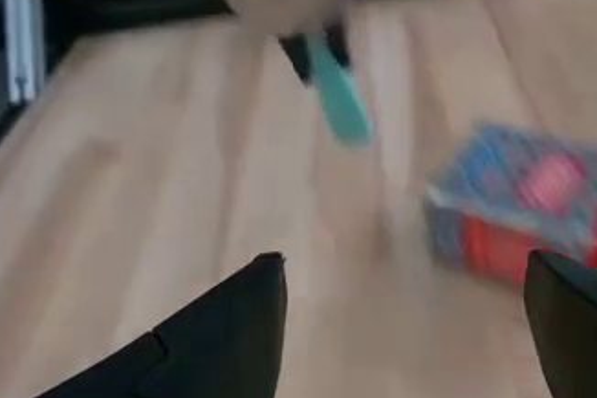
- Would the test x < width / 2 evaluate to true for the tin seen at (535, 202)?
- No.
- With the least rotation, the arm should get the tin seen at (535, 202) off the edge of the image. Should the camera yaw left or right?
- Left.
